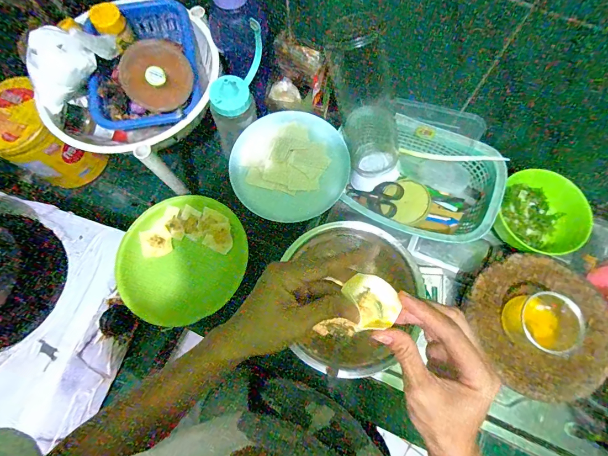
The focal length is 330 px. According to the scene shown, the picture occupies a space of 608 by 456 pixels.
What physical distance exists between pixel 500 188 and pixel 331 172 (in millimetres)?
276

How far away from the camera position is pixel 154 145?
0.480m

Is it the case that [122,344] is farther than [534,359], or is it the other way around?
[122,344]

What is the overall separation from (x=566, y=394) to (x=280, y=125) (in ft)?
1.900

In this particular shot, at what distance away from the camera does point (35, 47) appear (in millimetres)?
444

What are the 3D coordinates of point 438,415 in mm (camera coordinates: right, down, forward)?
(105, 147, 258)

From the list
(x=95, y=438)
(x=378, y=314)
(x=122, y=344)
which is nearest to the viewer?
(x=378, y=314)

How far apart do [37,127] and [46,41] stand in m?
0.200

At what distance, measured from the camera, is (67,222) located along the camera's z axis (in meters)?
0.590

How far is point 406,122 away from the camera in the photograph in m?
0.574

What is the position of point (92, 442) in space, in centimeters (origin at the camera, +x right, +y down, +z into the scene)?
(-19.8, 20.1, 31.0)

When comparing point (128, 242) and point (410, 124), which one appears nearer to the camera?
point (128, 242)

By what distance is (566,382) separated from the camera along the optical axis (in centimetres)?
48.0

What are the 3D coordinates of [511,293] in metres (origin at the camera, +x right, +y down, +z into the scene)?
(0.330, 0.105, 0.527)

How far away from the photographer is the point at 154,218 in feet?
1.761

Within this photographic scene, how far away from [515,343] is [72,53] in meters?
0.777

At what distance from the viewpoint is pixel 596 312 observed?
50.0cm

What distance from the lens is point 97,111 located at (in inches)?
19.95

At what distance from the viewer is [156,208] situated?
21.26 inches

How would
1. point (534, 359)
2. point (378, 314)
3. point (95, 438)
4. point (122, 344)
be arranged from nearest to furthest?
point (378, 314), point (95, 438), point (534, 359), point (122, 344)

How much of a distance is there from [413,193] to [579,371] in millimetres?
350

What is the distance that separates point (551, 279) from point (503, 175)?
0.179 metres

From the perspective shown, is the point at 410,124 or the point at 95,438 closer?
the point at 95,438
